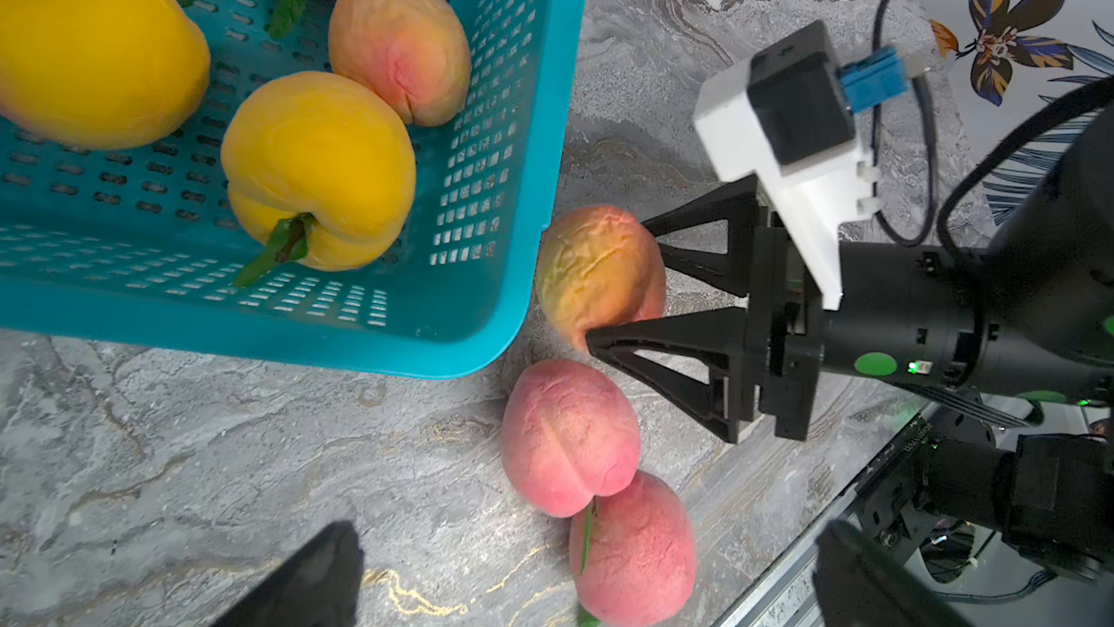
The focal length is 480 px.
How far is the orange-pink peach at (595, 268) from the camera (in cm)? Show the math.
True size ≈ 5.9 cm
Opposite edges: (568, 212), (622, 323)
Apparent size = √((622 - 568)² + (323 - 212)²) = 123 px
Distance = focal length · true size / apparent size = 480 · 5.9 / 123 = 23.0 cm
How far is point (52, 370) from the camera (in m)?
0.210
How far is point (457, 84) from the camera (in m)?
0.240
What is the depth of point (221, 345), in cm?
15.1
